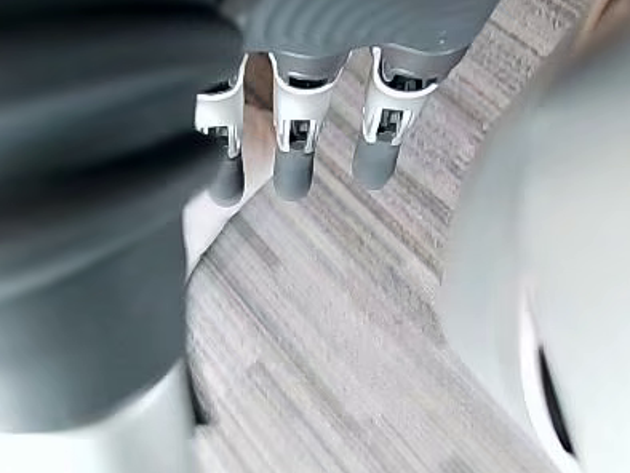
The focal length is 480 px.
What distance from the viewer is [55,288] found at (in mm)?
57

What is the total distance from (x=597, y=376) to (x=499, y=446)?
1.758ft

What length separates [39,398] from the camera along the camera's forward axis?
62mm

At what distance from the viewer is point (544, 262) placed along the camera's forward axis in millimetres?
113

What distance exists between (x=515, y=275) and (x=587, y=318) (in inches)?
0.83

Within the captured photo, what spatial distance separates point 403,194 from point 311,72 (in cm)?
48.7

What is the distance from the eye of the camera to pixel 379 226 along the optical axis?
627mm

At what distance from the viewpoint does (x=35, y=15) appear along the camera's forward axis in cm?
4.6

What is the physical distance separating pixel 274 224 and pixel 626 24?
23.99 inches

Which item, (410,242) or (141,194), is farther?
(410,242)

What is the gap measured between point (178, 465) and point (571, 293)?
85 mm

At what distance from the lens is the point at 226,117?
0.446 feet

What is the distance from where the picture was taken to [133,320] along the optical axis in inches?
2.64

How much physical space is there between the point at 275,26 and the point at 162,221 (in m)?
0.041

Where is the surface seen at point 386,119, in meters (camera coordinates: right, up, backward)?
(0.022, 0.037, -0.154)

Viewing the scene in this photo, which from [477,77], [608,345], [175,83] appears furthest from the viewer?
[477,77]

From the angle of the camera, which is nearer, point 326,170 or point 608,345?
point 608,345

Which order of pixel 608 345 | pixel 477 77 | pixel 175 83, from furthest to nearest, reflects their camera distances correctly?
1. pixel 477 77
2. pixel 608 345
3. pixel 175 83

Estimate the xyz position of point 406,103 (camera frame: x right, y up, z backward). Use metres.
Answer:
(0.027, 0.039, -0.147)

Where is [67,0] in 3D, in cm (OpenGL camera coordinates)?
(-2.6, 2.5, -4.8)

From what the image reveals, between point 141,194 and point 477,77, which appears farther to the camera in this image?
point 477,77

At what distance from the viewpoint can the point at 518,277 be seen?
12.2 centimetres

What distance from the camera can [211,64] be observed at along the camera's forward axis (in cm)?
6.4
